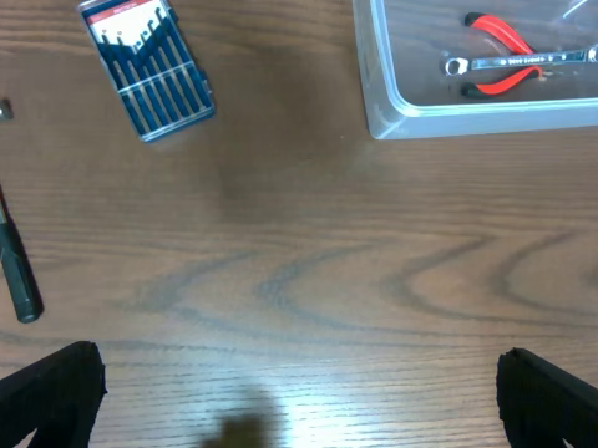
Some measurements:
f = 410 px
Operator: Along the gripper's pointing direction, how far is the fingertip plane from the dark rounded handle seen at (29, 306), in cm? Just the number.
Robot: 18.5
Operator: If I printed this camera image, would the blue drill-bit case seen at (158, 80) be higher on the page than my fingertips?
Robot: yes
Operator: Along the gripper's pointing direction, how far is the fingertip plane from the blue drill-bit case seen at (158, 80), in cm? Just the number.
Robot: 29.3
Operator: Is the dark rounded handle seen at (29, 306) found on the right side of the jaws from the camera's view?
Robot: no
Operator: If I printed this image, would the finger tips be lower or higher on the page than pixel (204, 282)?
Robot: lower
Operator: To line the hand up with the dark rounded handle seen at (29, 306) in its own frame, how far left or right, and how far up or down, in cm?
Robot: 21.5 left; 12.6 down
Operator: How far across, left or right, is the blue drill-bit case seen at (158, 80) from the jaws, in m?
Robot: 0.122 left
